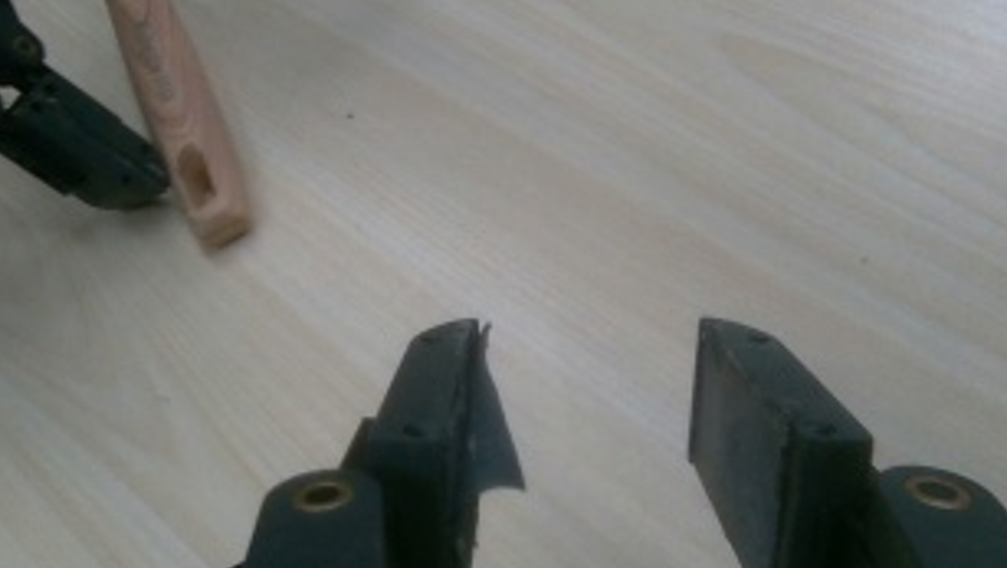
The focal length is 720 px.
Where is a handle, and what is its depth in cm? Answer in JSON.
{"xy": [178, 96], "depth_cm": 22.5}
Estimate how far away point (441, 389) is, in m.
0.086
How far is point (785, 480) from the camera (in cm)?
7.4
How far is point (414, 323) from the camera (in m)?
0.190
